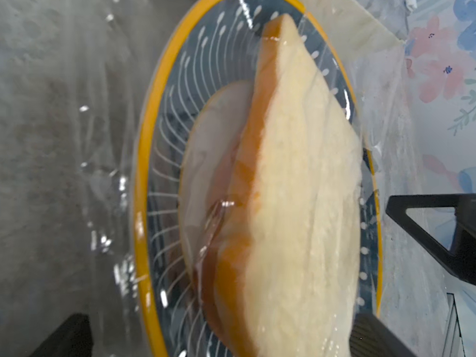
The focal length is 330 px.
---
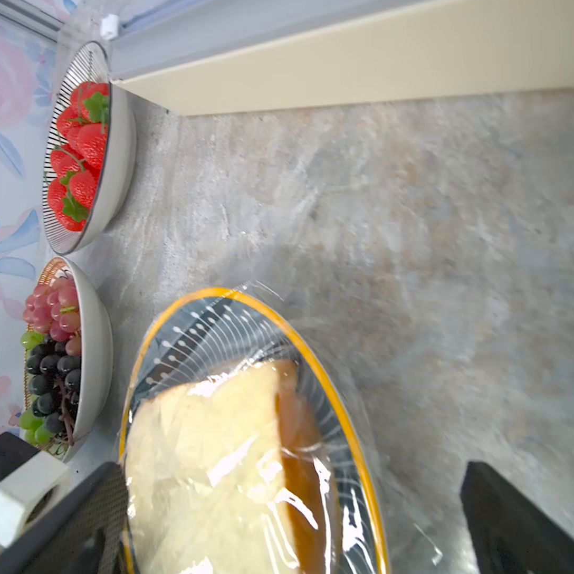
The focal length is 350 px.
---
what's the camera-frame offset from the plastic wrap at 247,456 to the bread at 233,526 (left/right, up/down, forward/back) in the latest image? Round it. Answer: 1 cm to the left; 3 cm down; 0 cm back.
